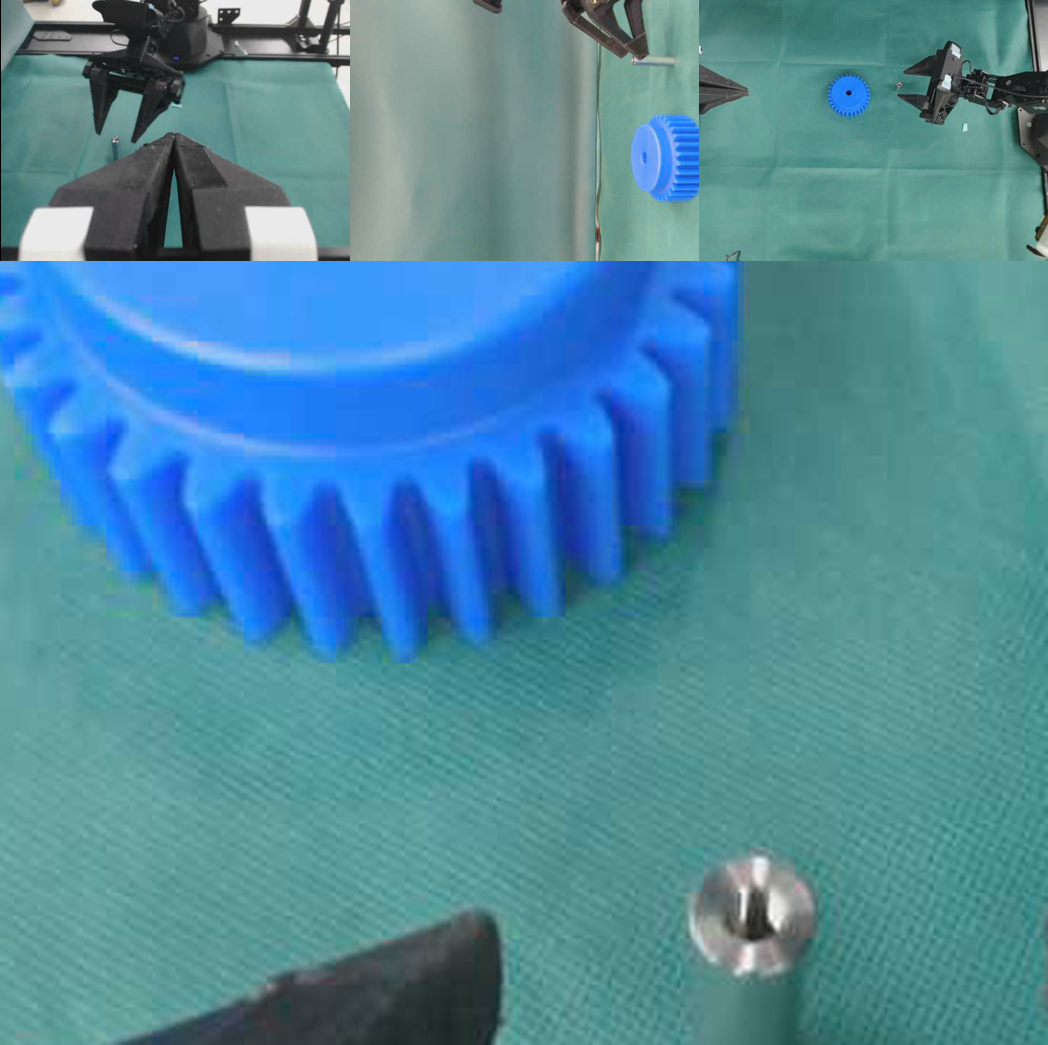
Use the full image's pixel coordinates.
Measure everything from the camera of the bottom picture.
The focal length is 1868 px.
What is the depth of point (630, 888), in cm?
20.6
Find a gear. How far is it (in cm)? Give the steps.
Position in the image: (348, 362)
Opposite edges: (15, 407), (733, 407)
Size in pixels = 733 - 15 = 718 px
Actual size: about 8.0 cm
Distance from the camera = focal length * actual size / size in pixels = 1868 * 8.0 / 718 = 20.8 cm
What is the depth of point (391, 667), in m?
0.218
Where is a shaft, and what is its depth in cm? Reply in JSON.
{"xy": [745, 988], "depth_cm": 15.7}
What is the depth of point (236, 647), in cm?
21.8
